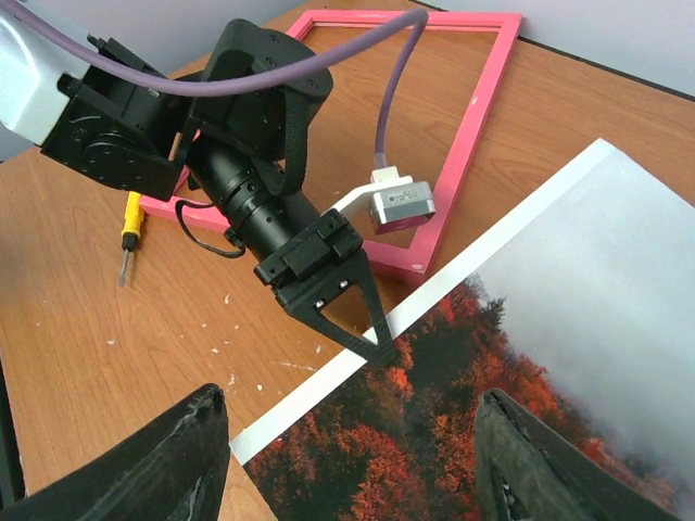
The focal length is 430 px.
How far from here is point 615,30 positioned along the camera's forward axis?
490 millimetres

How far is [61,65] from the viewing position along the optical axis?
0.755ft

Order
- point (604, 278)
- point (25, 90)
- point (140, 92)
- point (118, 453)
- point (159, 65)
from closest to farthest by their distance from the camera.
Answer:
point (118, 453), point (25, 90), point (140, 92), point (604, 278), point (159, 65)

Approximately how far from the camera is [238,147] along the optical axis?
10.86 inches

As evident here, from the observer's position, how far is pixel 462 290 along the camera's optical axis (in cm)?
31.6

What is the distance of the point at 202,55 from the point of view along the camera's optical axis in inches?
29.83

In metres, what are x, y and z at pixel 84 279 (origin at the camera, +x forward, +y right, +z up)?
(0.446, -0.278, -0.022)

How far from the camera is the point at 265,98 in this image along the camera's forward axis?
0.816ft

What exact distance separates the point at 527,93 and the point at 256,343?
1.357ft

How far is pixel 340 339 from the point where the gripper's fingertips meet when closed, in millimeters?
193

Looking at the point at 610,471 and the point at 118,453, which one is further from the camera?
the point at 610,471

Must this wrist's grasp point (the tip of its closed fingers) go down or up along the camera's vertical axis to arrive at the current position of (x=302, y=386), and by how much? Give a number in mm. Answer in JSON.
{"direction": "down", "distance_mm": 55}

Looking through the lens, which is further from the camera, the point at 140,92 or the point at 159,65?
the point at 159,65

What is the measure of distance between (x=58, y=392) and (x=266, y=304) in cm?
19.8

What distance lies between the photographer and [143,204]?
1.547 ft

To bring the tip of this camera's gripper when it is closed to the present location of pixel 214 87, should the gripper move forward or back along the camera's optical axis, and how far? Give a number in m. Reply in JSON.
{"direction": "forward", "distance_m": 0.127}

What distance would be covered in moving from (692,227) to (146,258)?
0.500 m

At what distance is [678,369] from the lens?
28.2 cm

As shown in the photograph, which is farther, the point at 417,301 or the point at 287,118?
the point at 417,301

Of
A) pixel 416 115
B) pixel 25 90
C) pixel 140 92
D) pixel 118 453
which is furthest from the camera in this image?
pixel 416 115

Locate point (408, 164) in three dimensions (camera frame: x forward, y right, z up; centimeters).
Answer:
(45.7, 6.6, 10.1)

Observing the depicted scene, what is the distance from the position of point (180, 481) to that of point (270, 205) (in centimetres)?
22.7

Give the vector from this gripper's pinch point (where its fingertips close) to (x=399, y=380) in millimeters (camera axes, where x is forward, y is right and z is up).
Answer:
(198, 34, -52)

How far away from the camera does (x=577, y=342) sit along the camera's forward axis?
0.297 meters

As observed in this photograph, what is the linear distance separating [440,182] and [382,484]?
0.873 ft

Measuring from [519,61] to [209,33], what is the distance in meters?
0.529

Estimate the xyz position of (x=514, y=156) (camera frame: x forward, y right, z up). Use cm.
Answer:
(43.8, 17.3, 10.5)
